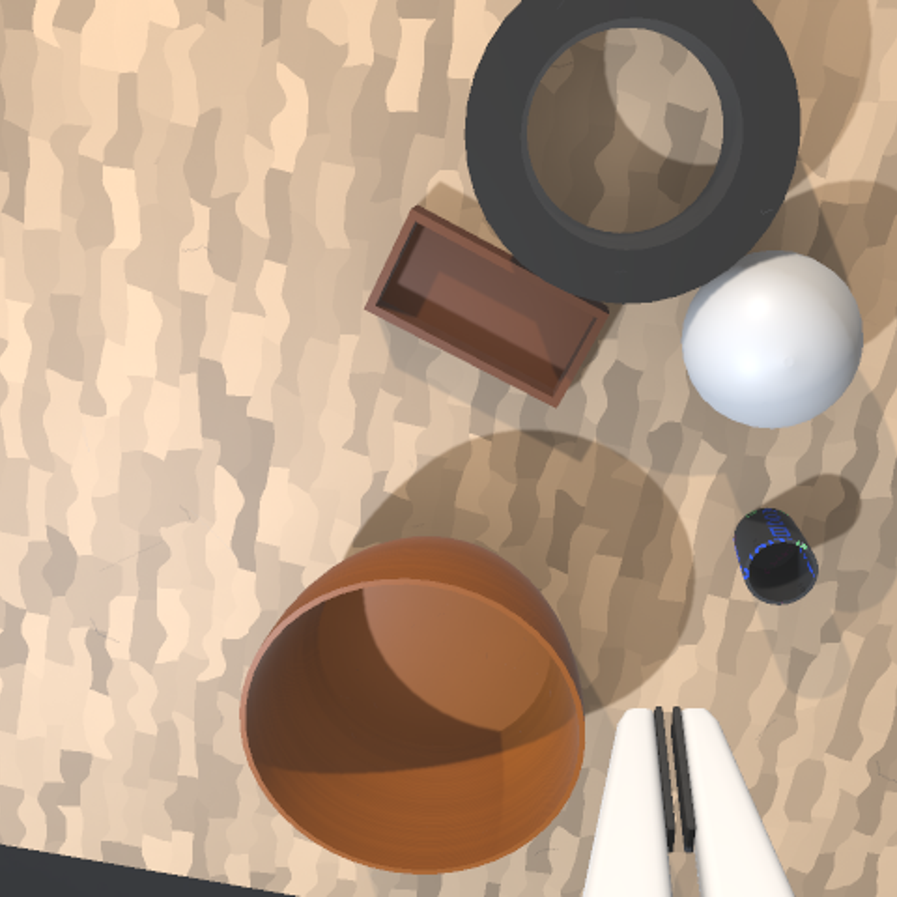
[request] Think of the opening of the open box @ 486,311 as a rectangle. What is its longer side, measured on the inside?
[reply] about 8.0 cm
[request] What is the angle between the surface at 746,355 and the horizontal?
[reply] about 25 deg
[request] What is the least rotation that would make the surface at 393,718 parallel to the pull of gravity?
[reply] about 90 deg
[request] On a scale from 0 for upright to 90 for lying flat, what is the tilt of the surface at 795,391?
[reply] about 68 deg
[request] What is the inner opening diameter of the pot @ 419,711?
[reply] about 13.2 cm
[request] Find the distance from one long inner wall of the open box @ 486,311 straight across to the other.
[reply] about 3.7 cm
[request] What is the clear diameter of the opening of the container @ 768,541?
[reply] about 2.7 cm
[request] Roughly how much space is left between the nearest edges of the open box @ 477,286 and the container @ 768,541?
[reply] about 9.7 cm
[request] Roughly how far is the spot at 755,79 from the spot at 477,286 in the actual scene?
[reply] about 13.4 cm
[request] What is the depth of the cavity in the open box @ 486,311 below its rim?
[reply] about 1.3 cm
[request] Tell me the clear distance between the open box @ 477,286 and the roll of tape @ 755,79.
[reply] about 0.5 cm
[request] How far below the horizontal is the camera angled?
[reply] about 70 deg
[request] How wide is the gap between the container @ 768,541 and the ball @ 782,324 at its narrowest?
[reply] about 4.9 cm
